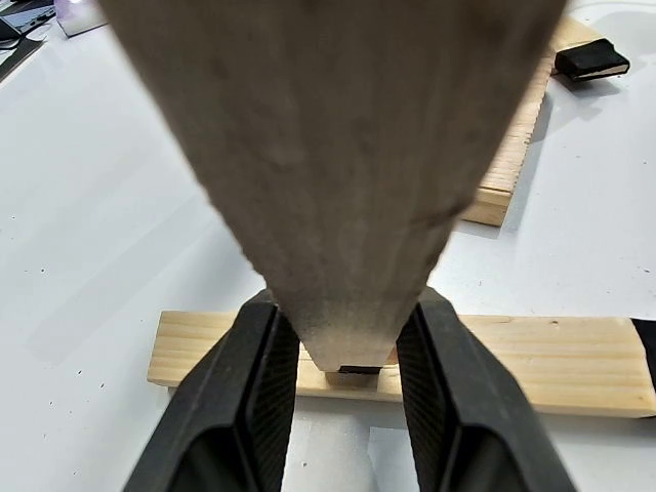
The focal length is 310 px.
dist point (82, 183) to point (123, 395)? Measure in centimeters. -> 21.8 cm.
What distance separates point (69, 406) from point (441, 320)? Measure in centimeters. -> 20.4 cm.
Tell me the distance between point (355, 415) and point (154, 298). Measure in centimeters. -> 14.4 cm.
Next: point (82, 183) or point (123, 395), which is closer to the camera? -> Point (123, 395).
Please report the distance between the lens and point (441, 320). Measure in centimeters. -> 6.8 cm.
